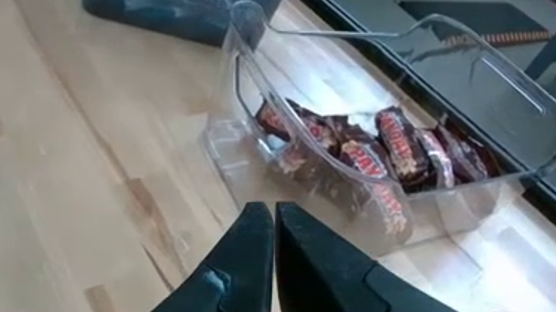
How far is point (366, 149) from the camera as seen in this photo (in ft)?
1.21

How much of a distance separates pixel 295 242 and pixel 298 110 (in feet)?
1.17

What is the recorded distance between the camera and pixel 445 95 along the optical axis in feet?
1.76

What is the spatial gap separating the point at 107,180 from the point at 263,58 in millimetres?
238

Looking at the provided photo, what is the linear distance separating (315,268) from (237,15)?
28.0cm

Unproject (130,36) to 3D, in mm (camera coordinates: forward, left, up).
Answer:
(442, 138, 112)

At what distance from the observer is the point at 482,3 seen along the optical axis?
3691 mm

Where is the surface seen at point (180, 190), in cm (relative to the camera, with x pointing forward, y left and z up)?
(33.5, 6.8, -2.4)

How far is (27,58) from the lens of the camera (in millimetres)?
369

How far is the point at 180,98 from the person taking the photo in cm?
40.6

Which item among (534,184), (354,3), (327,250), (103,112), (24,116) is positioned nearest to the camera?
(327,250)

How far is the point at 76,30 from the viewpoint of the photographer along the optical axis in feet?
1.38

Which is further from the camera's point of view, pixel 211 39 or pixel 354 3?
pixel 354 3

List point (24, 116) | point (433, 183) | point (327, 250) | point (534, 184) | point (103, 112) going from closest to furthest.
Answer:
point (327, 250), point (24, 116), point (103, 112), point (433, 183), point (534, 184)

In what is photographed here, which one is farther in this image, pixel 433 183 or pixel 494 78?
pixel 494 78

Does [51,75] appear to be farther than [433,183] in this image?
No

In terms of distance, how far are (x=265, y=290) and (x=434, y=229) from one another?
34.3cm

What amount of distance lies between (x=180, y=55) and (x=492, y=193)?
0.946 ft

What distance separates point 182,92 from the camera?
411 mm

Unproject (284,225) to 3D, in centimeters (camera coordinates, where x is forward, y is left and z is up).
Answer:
(9.3, -0.1, -1.3)

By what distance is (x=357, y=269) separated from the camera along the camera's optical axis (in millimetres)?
74

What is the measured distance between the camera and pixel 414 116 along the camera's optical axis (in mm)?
524

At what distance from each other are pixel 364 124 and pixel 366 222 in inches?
5.86
